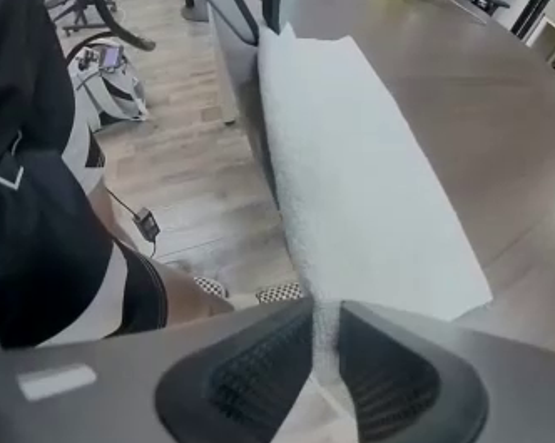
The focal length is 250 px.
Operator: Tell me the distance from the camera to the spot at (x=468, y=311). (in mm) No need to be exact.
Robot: 128 mm
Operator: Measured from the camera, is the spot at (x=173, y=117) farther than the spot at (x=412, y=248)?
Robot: yes
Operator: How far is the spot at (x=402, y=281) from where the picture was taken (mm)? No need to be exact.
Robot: 130 mm
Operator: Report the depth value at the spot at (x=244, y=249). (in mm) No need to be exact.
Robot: 944 mm
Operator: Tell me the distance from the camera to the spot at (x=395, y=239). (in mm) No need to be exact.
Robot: 136 mm
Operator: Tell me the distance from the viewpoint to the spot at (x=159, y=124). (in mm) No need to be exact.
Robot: 1168 mm
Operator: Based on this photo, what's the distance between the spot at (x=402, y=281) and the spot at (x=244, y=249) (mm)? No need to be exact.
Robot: 837 mm
